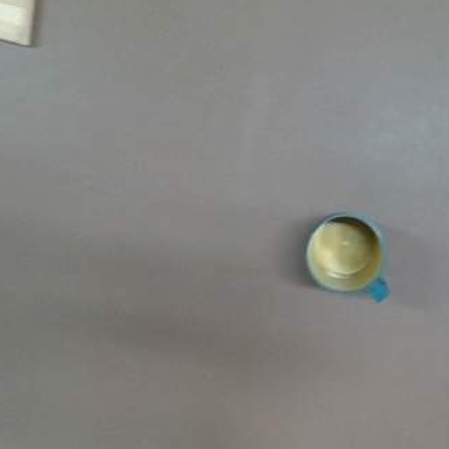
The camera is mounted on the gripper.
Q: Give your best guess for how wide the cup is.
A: 3.5 inches
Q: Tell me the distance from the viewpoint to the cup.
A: 24.9 inches
